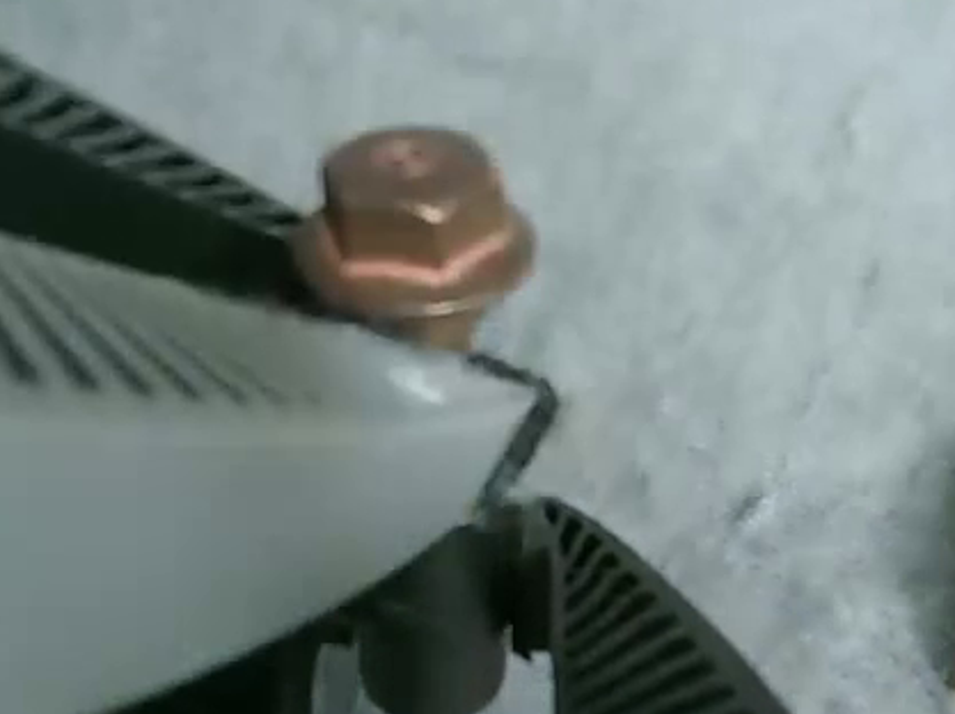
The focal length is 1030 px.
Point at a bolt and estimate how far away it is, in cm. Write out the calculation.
Position in the image: (417, 243)
Edge pixels: (324, 193), (525, 270)
Apparent span = sqrt((525 - 324)**2 + (270 - 193)**2) = 215 px
Real span ~ 2.0 cm
Depth = focal length * real span / apparent span = 1030 * 2.0 / 215 = 9.6 cm
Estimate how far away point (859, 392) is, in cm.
25.4
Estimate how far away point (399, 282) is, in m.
0.093
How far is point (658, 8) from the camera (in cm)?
34.5
